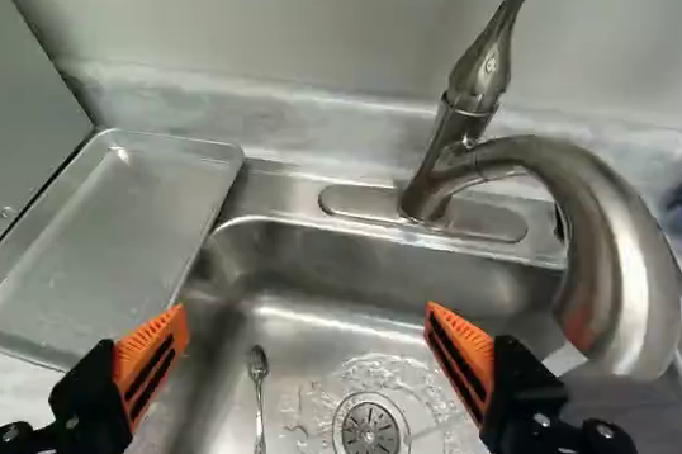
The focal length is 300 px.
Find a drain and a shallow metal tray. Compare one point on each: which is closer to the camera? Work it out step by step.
Drain: at (372, 435), depth ≈ 45.4 cm
Shallow metal tray: at (95, 249), depth ≈ 37.1 cm
Compare the depths: 37.1 < 45.4
Closer: shallow metal tray
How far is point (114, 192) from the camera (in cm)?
42.2
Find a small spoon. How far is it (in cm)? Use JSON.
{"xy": [259, 388], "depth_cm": 48.2}
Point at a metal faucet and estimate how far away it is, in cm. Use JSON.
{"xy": [620, 261], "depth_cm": 13.7}
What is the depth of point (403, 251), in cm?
39.1
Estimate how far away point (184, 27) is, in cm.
36.7
